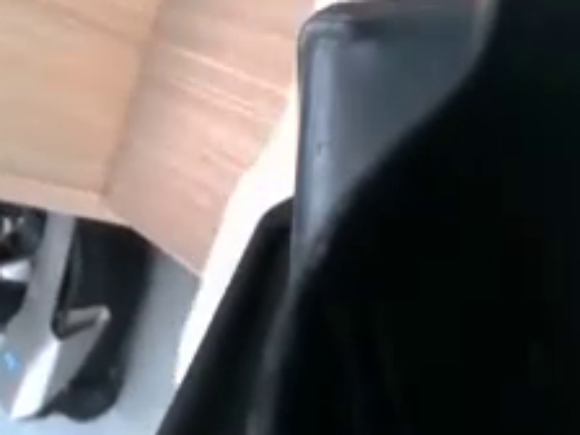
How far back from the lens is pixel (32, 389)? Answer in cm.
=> 179 cm
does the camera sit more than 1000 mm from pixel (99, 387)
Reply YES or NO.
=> YES
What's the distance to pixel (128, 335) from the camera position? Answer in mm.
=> 1873 mm
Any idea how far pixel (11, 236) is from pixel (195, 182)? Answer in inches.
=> 56 in
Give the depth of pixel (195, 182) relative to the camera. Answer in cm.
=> 59 cm
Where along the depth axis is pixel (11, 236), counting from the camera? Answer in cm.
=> 191 cm
